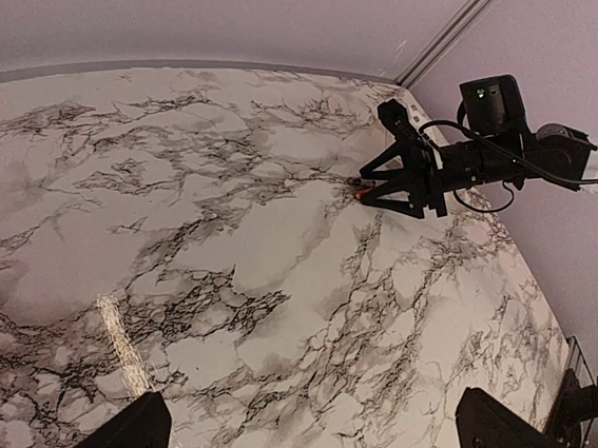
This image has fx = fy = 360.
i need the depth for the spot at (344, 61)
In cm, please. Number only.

64.7

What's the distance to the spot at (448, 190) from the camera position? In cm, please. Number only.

40.3

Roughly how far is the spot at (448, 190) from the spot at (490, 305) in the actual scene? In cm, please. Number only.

22.1

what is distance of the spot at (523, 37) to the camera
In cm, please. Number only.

57.5

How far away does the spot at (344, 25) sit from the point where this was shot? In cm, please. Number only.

55.5

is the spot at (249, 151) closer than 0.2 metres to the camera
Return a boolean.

False

